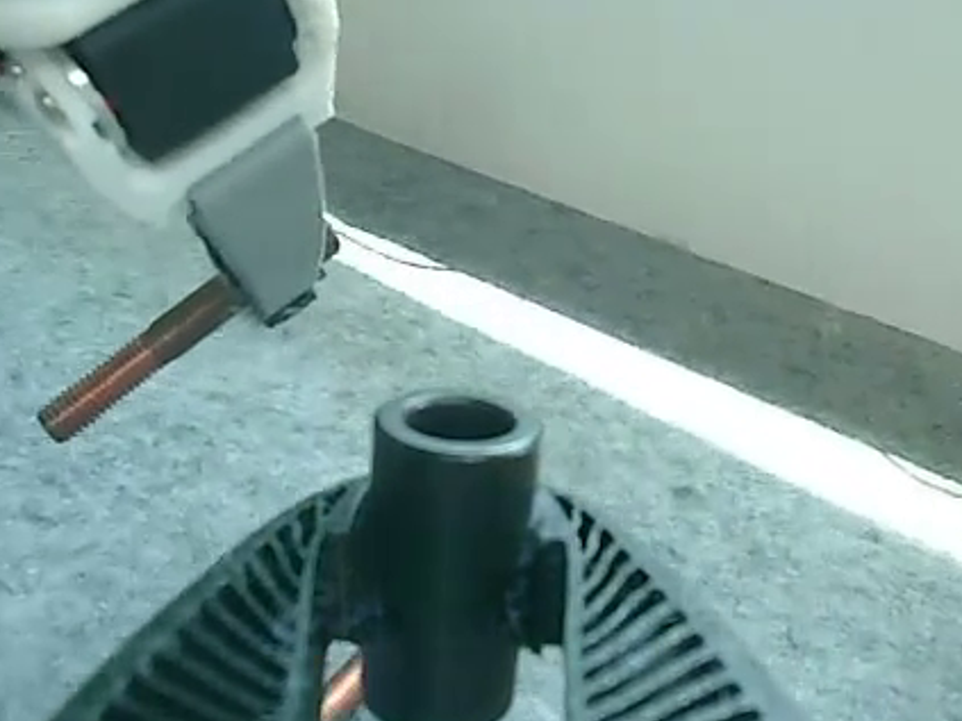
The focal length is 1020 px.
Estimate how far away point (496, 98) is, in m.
0.54
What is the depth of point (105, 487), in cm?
31.0
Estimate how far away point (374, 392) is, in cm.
37.0
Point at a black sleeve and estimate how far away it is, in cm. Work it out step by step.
Location: (444, 549)
Edge pixels: (347, 554), (521, 573)
Size in pixels = √((521 − 347)² + (573 − 554)²) = 175 px
Physical size ≈ 2.0 cm
Distance = focal length × physical size ÷ size in pixels = 1020 × 2.0 ÷ 175 = 11.7 cm
